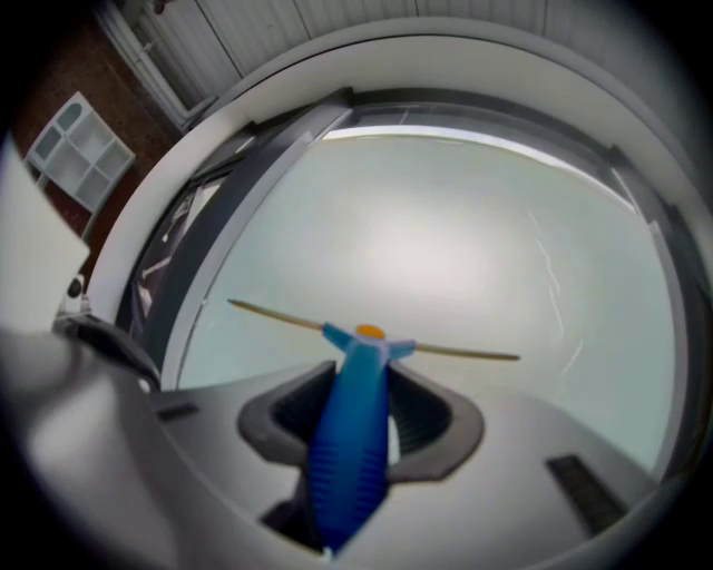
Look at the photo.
> Report the depth value at pixel [488, 364].
About 7.5 inches from the camera.
> Is pixel [495, 186] in excess of 20 inches from the lens?
No
> Point to the blue handle, then give the depth in inches. (Use "missing" if it's out of view.)
[351, 428], 2.3 inches
